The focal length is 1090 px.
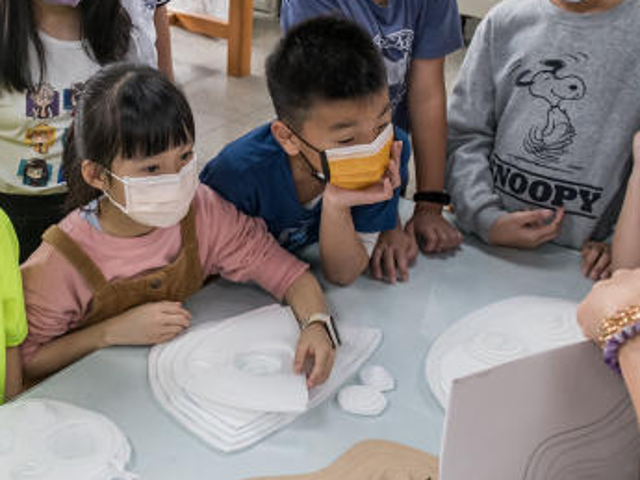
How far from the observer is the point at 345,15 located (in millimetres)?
2033

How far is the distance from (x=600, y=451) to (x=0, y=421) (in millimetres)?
739

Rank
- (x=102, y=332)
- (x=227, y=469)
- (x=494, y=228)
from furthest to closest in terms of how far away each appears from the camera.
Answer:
(x=494, y=228)
(x=102, y=332)
(x=227, y=469)

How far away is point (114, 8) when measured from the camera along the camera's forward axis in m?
2.10

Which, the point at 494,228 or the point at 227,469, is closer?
the point at 227,469

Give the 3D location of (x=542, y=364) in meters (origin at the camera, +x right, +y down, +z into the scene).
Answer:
(0.18, 0.10, 0.95)

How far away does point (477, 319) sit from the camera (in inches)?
67.7

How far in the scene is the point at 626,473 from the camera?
41.8 inches

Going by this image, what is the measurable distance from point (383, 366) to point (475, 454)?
651 millimetres

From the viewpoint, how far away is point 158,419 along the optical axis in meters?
1.42

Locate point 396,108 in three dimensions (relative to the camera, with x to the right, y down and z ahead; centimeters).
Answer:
(14, -26, 219)

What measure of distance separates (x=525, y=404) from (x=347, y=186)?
0.85 meters

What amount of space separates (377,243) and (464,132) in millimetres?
355

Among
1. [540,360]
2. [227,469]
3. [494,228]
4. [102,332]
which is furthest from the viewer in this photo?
[494,228]

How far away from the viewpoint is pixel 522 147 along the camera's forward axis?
2.05m

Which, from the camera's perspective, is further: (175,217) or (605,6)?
(605,6)

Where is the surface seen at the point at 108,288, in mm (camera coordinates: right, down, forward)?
(-329, 76, 1678)

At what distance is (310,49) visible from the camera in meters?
1.76

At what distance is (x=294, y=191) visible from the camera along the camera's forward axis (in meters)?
1.87

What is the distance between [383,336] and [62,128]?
2.54 ft

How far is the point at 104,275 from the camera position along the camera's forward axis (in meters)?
1.68

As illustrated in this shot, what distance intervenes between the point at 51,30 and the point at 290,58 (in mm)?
553
